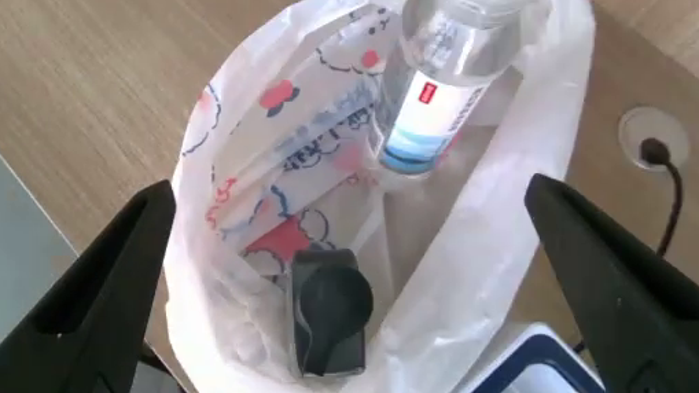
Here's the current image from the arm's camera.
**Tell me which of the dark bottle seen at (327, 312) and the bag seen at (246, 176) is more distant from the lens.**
The bag

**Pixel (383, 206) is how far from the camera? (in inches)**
13.1 inches

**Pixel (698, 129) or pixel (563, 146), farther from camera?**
Pixel (698, 129)

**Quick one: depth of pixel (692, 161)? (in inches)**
15.3 inches

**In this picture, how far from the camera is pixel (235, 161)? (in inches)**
12.1 inches

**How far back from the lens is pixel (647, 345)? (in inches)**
3.2 inches

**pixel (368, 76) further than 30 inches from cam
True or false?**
False

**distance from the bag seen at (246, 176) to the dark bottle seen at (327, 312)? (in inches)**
6.2 inches

